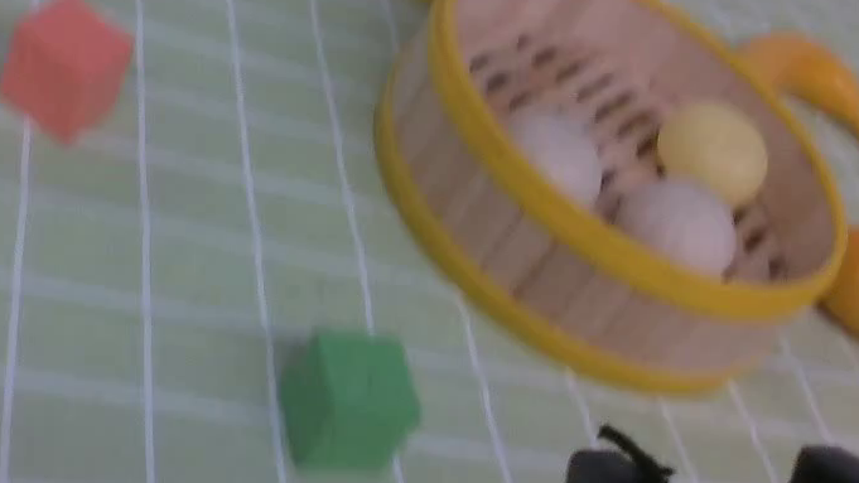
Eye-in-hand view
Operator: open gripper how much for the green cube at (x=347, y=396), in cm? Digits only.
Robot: 5.1
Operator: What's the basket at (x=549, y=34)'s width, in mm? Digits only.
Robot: 201
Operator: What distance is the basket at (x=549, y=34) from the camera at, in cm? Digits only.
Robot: 62.0
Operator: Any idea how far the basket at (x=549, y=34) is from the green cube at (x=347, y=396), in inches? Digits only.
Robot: 12.0
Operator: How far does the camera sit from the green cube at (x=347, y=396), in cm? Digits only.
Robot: 39.6
